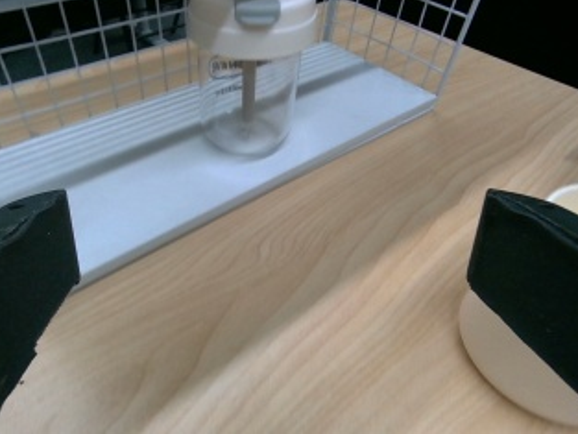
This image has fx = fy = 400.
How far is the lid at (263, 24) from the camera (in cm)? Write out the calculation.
Actual size ≈ 7.7 cm
Opposite edges: (189, 24), (314, 24)
Size in pixels = 314 − 189 = 125 px
Distance = focal length × actual size ÷ size in pixels = 400 × 7.7 ÷ 125 = 24.6 cm
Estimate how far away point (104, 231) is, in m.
0.257
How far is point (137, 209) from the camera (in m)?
0.271
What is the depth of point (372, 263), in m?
0.266
